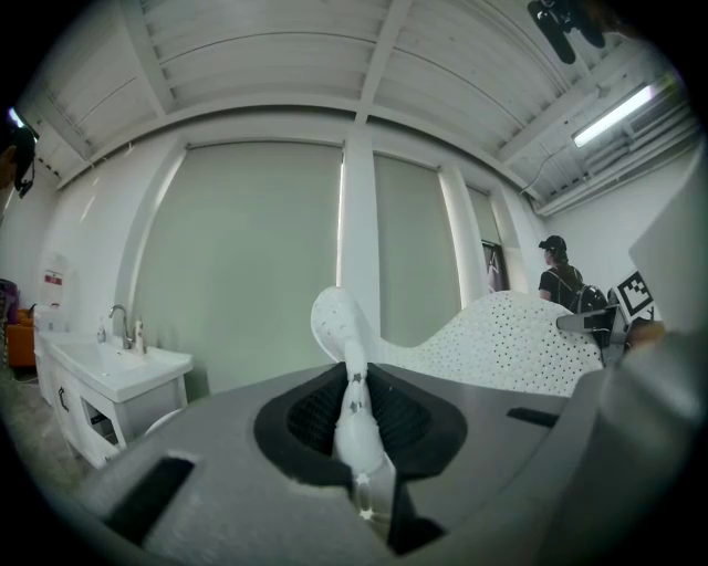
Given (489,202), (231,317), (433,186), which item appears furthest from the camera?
(489,202)

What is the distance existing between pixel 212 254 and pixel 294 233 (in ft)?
1.810

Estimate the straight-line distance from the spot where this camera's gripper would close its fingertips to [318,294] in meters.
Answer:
0.891

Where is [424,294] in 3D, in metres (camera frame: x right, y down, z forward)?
(0.514, 0.087, 1.166)

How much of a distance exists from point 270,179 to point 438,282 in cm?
149.0

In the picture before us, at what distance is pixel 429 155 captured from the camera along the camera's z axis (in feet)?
4.436

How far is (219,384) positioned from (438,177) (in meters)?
2.512

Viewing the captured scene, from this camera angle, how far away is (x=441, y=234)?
131.9 centimetres

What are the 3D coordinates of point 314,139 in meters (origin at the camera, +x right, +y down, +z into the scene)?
(-0.340, -1.245, 1.170)

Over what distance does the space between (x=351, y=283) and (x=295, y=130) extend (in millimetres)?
1391

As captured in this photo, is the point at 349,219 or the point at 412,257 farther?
the point at 412,257

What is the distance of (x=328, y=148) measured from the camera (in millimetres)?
1207

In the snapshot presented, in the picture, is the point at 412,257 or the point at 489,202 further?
the point at 489,202

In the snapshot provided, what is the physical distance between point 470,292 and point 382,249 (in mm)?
789

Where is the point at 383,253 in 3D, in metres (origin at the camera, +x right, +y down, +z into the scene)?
(0.206, -0.204, 1.149)

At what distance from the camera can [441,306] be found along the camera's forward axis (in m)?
1.184

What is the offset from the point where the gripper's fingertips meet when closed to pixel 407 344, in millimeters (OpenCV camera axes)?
(356, 366, 957)

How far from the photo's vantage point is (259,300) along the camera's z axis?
892mm

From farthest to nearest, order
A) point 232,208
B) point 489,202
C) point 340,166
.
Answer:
point 489,202, point 340,166, point 232,208

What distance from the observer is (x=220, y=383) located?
0.740 m

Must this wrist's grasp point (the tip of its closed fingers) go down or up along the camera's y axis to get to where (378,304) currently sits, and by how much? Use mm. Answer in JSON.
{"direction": "down", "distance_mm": 70}

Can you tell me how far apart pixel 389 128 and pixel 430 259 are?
1.286 m

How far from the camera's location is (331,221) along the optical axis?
3.546 ft

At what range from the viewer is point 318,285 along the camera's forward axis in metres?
0.983

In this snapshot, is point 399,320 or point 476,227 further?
point 476,227

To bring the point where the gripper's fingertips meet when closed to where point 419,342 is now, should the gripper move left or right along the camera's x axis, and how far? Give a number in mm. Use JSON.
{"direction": "right", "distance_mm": 453}

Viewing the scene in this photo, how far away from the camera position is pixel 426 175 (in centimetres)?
143.4
